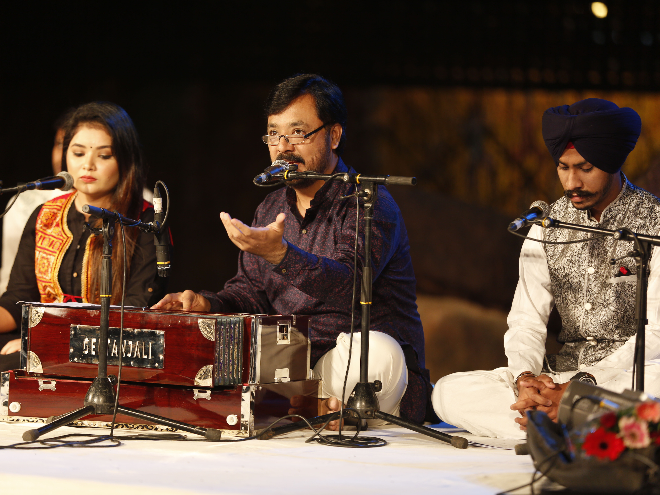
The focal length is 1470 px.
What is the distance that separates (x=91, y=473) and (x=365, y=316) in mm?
1396

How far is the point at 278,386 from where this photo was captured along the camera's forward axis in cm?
594

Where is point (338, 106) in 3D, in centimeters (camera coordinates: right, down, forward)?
(4, -70, 722)

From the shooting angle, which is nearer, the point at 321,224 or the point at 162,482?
the point at 162,482

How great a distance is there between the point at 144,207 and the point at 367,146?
1144 cm

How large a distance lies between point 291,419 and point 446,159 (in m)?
13.5

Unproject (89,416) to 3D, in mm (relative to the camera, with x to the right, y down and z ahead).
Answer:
(-983, 691, 5989)

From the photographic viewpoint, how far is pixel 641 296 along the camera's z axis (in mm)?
4859

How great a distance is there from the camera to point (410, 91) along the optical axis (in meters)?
19.6

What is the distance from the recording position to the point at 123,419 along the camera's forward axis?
234 inches

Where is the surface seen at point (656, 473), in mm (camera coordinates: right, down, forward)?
(833, 577, 3756)

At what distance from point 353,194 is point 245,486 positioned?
1741 mm

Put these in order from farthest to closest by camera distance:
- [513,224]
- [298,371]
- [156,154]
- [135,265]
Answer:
1. [156,154]
2. [135,265]
3. [298,371]
4. [513,224]

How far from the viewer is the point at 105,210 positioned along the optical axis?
5.51 m

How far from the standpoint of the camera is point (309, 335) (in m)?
6.56

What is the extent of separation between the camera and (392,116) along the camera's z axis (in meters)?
19.5

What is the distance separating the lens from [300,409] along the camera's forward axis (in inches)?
246

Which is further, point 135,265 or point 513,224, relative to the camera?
point 135,265

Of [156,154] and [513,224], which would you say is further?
[156,154]

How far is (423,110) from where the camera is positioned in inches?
771

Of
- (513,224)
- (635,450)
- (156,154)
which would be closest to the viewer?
(635,450)

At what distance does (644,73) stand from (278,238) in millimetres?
7338

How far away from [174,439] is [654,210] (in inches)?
86.4
